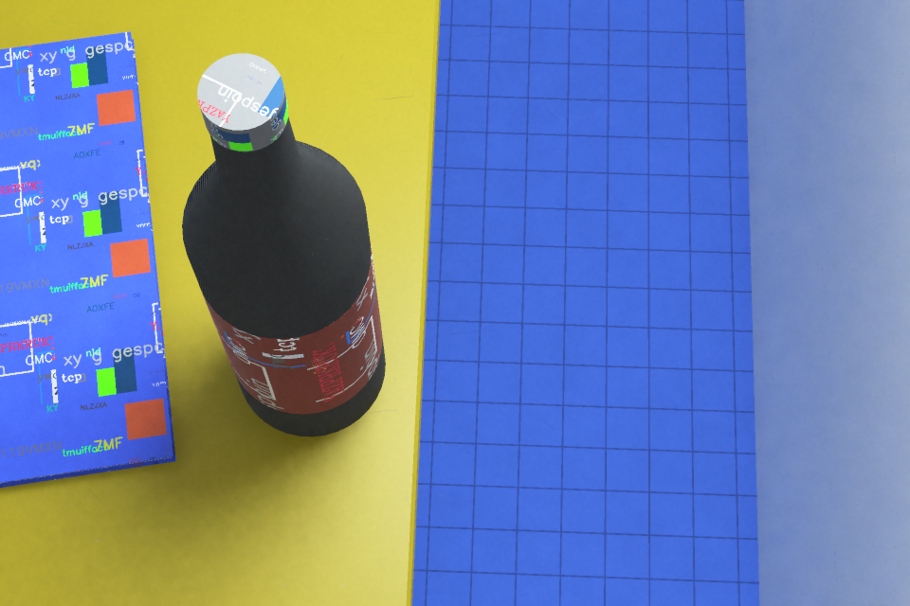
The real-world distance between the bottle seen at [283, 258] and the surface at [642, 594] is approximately 119 cm.
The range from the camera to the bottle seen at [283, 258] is 66 cm.
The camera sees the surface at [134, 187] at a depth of 89 cm.
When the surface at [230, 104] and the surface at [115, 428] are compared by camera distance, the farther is the surface at [115, 428].
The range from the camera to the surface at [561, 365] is 186 cm.
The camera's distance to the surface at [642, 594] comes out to 177 cm.
